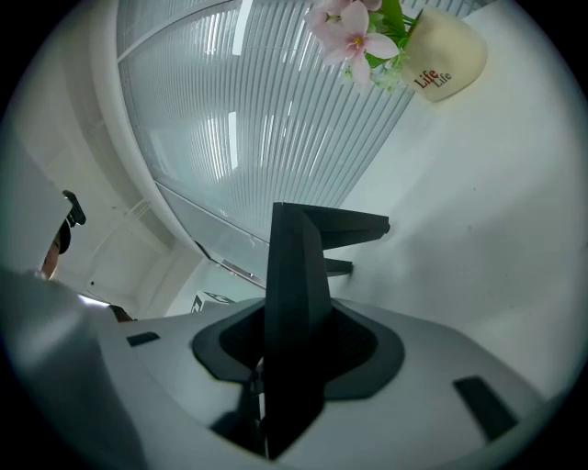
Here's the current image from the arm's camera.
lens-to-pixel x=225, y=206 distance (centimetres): 77
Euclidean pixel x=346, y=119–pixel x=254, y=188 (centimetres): 45
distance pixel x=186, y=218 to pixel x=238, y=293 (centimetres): 144
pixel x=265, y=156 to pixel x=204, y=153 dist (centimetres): 33
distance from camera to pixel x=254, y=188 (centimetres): 59
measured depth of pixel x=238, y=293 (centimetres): 206
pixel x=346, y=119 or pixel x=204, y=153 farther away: pixel x=204, y=153
